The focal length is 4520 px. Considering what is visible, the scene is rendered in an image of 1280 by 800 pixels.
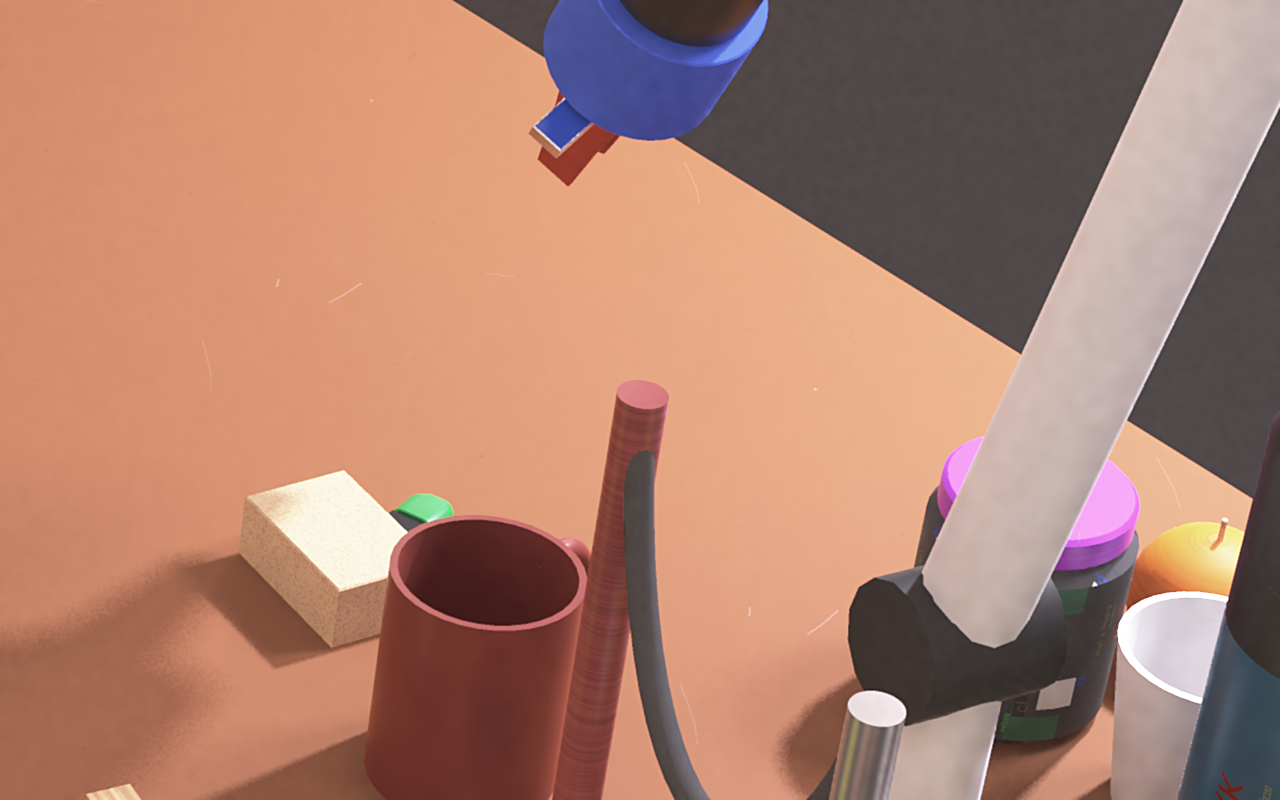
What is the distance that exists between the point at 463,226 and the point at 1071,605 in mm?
441

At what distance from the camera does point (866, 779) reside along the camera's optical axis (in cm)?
138.0

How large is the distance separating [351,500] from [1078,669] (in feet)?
0.995

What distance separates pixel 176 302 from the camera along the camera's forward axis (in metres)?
2.011

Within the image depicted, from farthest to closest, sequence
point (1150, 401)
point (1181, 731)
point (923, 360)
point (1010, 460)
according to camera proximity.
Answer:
point (1150, 401)
point (923, 360)
point (1181, 731)
point (1010, 460)

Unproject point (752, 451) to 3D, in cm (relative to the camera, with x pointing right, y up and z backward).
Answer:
(4.9, -2.2, -197.2)

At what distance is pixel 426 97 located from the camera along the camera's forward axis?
219.9cm

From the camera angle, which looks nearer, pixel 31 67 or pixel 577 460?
pixel 577 460

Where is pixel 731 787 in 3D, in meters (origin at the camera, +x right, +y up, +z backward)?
(0.036, -0.151, -1.767)

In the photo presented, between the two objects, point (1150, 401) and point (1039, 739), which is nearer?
point (1039, 739)

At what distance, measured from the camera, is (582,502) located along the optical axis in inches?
75.63

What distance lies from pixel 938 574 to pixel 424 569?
221mm

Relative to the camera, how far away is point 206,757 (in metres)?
1.738

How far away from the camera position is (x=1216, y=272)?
12.847ft

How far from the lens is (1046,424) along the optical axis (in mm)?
1553

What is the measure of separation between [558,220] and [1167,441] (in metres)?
1.628

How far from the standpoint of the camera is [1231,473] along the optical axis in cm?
364.5
